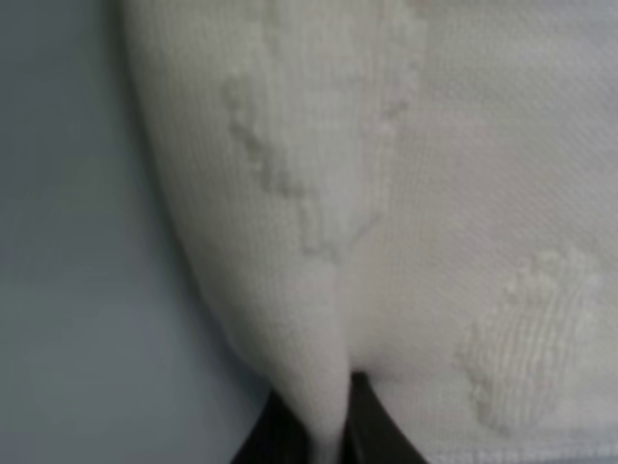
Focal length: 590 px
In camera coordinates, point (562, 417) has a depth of 12 cm.
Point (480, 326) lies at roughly 11 cm from the camera.
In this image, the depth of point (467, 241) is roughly 11 cm.
